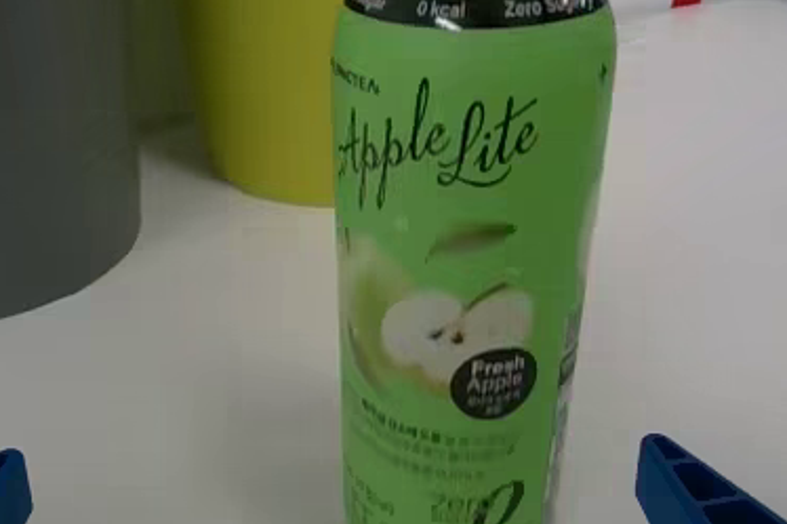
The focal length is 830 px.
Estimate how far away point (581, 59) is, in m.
0.161
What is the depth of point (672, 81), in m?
0.604
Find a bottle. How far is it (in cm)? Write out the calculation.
Pixel: (470, 186)
Edge pixels: (335, 176), (600, 176)
Apparent span = 600 - 335 = 265 px
Actual span ~ 5.8 cm
Depth = focal length * actual span / apparent span = 830 * 5.8 / 265 = 18.2 cm
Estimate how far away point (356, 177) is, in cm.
18.2
